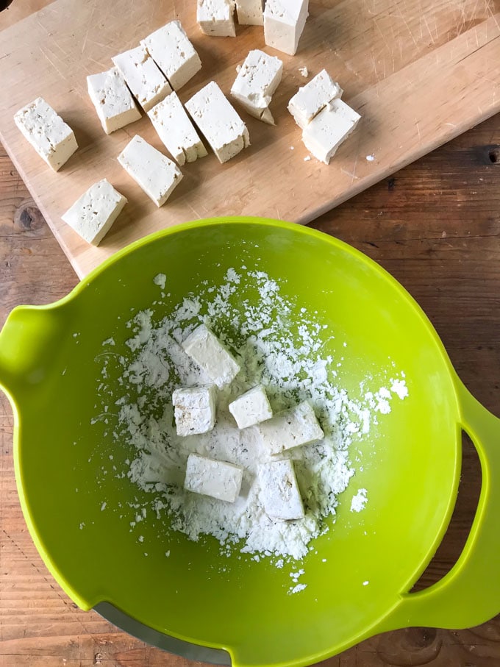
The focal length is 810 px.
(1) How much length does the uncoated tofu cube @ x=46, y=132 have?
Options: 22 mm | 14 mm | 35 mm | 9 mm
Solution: 35 mm
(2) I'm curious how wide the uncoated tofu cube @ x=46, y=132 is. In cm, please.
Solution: 2.0 cm
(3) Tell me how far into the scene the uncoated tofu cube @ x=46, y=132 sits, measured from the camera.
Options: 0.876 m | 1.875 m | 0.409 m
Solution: 0.409 m
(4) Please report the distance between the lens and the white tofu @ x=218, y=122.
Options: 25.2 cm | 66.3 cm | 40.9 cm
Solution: 40.9 cm
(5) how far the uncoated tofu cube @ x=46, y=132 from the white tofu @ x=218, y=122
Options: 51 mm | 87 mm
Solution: 87 mm
